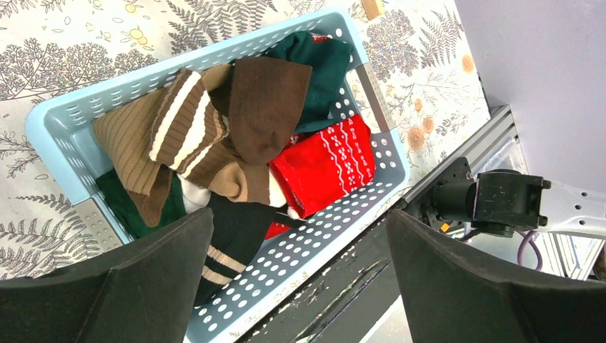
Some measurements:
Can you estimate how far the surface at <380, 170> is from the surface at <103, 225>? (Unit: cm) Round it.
The distance is about 29 centimeters.
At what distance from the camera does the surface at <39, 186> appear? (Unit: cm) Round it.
Depth: 25 centimeters.
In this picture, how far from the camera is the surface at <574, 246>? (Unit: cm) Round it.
It's roughly 83 centimeters from the lens.
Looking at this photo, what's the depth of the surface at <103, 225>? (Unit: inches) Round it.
It's 8 inches away.
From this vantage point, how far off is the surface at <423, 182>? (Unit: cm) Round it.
Roughly 50 centimeters from the viewpoint.
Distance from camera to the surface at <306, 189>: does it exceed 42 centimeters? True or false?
False
